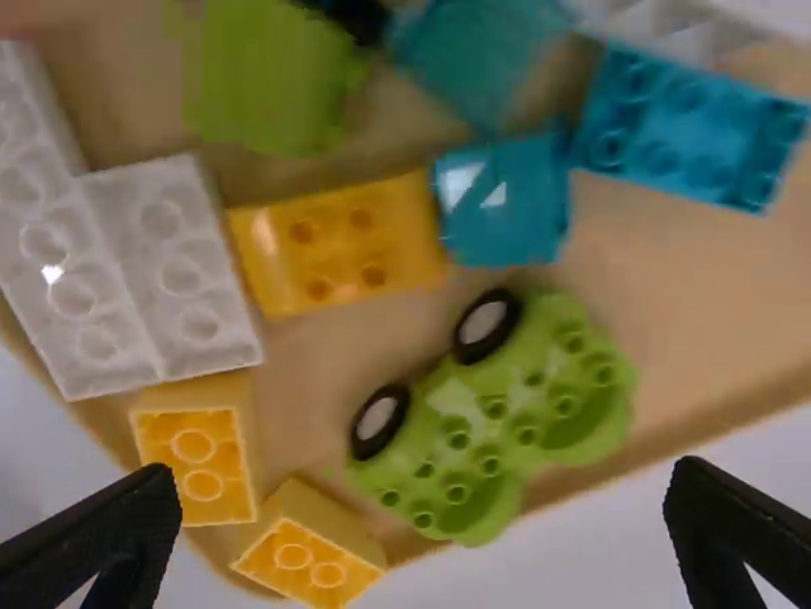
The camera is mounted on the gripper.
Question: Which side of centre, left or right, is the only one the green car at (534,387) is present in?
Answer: right

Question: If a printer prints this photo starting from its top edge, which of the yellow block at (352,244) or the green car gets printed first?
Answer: the yellow block

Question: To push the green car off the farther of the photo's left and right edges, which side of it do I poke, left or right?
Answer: right

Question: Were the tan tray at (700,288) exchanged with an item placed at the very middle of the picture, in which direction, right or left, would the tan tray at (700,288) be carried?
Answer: left

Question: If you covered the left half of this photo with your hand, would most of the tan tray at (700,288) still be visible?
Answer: yes

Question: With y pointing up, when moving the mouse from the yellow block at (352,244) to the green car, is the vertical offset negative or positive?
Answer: negative

